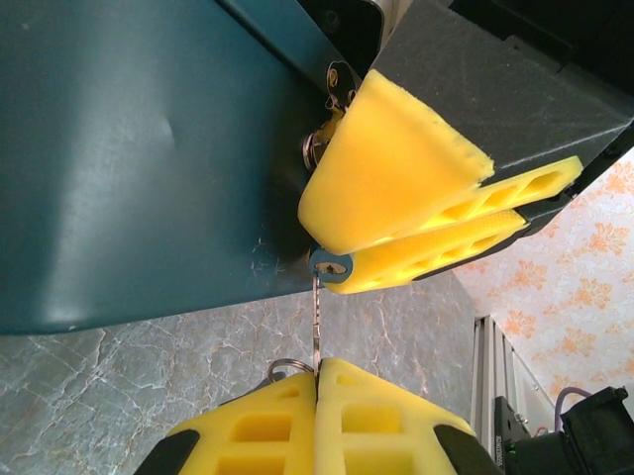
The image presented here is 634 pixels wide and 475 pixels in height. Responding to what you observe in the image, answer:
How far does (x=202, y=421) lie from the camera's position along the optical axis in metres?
0.068

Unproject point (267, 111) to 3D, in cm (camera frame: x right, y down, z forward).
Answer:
(-0.9, -2.7, 8.3)

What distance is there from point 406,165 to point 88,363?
160 millimetres

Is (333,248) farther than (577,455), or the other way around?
(577,455)

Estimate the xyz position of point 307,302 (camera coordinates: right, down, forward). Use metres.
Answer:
(-0.004, 0.050, 0.308)

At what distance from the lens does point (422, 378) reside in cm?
38.6

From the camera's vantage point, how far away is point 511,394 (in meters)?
0.560

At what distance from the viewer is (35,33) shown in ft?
0.158

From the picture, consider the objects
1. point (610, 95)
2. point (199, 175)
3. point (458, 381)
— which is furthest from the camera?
point (458, 381)

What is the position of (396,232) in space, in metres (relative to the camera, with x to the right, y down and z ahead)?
(0.018, -0.001, 0.084)

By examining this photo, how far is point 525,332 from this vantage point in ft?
2.254

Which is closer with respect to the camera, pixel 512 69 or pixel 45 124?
pixel 45 124

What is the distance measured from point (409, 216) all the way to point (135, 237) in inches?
2.07

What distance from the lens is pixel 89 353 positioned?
0.169 meters

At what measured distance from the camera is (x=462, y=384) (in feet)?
1.487

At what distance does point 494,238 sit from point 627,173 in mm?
602

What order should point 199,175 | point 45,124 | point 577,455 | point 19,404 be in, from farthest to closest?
point 577,455
point 19,404
point 199,175
point 45,124

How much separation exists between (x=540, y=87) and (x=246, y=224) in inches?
2.84

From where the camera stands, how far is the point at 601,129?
8.3cm

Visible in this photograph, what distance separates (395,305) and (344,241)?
1.182ft

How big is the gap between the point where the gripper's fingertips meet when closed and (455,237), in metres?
0.052

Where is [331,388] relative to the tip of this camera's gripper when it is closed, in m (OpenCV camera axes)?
(0.003, -0.005, -0.016)

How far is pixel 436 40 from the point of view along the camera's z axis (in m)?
0.092

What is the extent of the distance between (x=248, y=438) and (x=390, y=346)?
0.318m

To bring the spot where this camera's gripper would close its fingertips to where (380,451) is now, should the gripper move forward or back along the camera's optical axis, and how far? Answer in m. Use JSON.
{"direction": "back", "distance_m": 0.035}

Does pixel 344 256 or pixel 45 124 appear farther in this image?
pixel 344 256

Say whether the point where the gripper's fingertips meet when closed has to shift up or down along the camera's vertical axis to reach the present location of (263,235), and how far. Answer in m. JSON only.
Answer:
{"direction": "up", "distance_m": 0.036}
